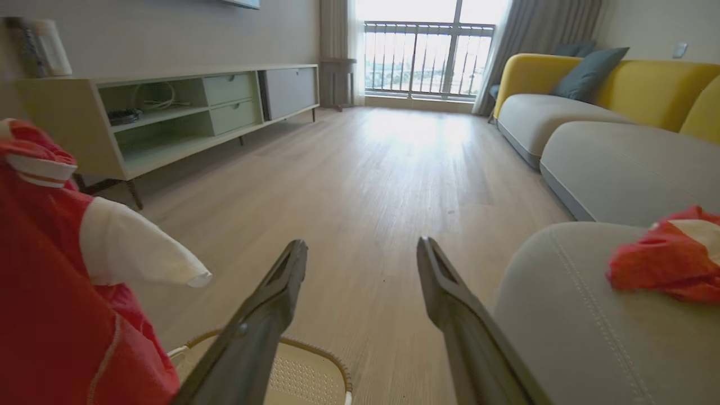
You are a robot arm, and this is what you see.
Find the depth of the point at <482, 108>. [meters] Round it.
about 3.26 meters
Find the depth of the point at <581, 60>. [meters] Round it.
about 2.16 meters
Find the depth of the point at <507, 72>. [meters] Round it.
about 2.46 meters
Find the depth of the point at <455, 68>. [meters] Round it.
about 3.53 meters
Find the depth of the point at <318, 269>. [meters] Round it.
about 0.86 meters
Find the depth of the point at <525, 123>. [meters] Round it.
about 1.75 meters
